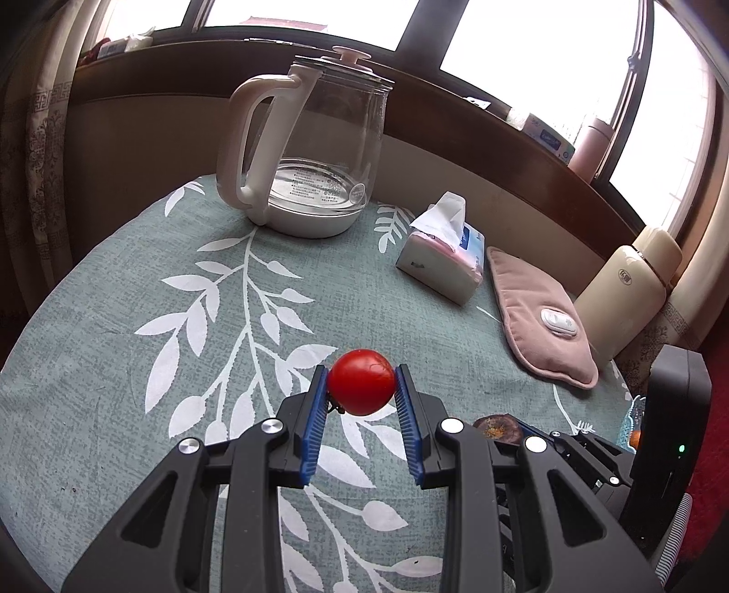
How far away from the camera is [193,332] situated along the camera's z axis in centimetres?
16.0

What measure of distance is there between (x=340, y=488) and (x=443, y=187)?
461 millimetres

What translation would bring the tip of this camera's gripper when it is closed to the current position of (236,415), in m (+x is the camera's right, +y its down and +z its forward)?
(-0.071, 0.030, 0.009)

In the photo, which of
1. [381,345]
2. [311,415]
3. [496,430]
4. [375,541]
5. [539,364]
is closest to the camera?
[311,415]

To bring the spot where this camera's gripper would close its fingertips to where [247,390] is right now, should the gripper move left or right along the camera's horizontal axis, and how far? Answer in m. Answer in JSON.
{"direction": "left", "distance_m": 0.068}

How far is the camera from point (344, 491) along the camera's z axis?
0.431 ft

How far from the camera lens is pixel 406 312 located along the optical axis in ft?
0.818

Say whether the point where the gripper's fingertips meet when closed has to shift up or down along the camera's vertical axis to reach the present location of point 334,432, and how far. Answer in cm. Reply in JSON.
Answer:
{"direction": "down", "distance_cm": 4.4}

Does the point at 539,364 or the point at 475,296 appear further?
the point at 475,296

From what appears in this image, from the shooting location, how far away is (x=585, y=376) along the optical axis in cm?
25.5

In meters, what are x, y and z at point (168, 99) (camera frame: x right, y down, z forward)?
(-0.364, -0.379, 0.327)

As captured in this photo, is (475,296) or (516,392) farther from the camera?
(475,296)

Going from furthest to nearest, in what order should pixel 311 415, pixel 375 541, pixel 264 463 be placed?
pixel 375 541, pixel 311 415, pixel 264 463

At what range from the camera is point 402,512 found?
0.425 feet

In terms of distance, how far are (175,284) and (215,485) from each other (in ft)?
0.534

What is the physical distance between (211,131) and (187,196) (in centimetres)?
22.8

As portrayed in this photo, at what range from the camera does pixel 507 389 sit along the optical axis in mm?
227

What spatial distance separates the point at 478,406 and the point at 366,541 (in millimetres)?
140

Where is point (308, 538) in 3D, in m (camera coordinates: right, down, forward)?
(-0.027, 0.122, 0.104)

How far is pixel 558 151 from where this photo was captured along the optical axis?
36.8cm

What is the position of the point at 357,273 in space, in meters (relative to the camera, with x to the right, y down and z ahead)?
(-0.004, -0.027, 0.273)

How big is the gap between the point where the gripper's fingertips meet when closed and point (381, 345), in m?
0.086

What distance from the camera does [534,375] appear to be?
0.825ft

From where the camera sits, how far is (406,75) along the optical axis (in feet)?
1.084

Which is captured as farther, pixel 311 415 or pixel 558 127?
pixel 558 127

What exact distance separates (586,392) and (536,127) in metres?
0.432

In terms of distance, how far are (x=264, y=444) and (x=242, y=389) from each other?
0.307 feet
